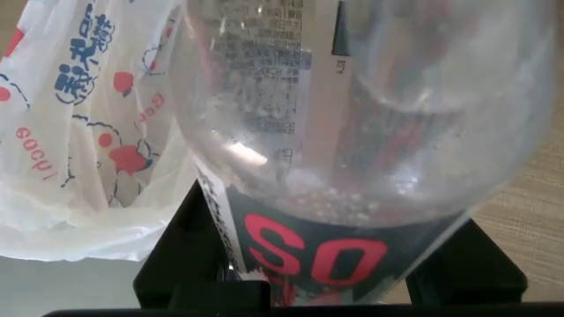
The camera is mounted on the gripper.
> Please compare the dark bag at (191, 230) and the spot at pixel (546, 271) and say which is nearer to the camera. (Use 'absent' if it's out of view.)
absent
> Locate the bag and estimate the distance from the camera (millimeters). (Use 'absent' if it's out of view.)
(97, 132), 355 millimetres
